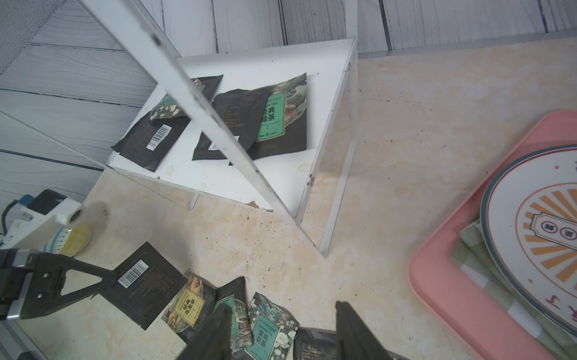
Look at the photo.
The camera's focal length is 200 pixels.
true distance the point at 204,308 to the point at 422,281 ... 30.9 centimeters
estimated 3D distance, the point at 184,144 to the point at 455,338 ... 35.9 centimeters
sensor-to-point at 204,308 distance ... 31.6 centimeters
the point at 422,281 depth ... 24.2 centimeters
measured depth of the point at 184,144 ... 23.5 centimeters
